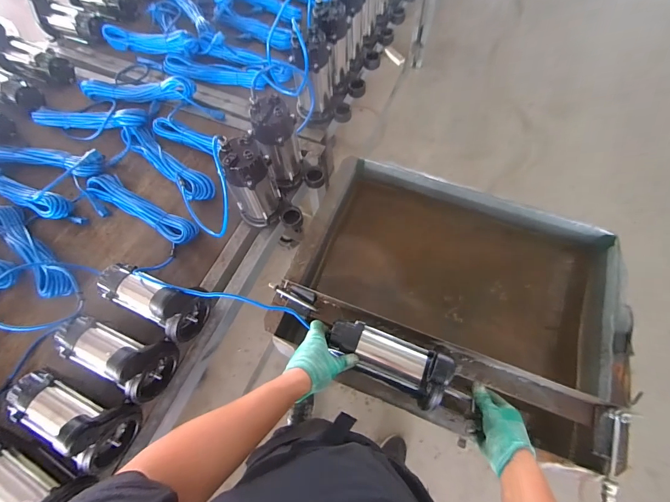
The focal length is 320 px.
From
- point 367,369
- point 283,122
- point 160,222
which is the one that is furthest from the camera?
point 160,222

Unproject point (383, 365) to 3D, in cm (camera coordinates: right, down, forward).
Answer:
(9.2, 21.9, 61.4)

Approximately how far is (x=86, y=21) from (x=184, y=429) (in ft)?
4.57

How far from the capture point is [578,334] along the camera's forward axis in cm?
81.4

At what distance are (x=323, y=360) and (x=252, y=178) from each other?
0.39 meters

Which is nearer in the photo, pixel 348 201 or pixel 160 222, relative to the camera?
pixel 160 222

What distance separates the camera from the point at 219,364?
1.47 metres

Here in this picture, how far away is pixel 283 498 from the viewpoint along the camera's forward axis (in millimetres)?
301

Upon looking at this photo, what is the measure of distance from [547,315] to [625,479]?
3.308 feet

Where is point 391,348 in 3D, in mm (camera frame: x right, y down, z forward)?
(110, 190, 631)

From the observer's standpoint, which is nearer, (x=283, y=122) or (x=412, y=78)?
(x=283, y=122)

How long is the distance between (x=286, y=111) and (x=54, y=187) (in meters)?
0.66

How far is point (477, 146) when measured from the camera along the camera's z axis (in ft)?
5.95

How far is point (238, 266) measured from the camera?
0.81 meters

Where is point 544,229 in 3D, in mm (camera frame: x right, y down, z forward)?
(572, -59, 880)

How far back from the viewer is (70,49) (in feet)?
3.65

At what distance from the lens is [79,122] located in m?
0.96

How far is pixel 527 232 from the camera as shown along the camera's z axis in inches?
36.21

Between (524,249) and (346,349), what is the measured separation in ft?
2.12

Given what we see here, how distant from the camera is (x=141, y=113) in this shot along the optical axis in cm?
94.8

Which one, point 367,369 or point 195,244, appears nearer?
point 367,369

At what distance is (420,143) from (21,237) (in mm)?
1753

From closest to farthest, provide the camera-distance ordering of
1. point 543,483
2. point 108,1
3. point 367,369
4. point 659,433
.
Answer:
point 543,483 → point 367,369 → point 108,1 → point 659,433
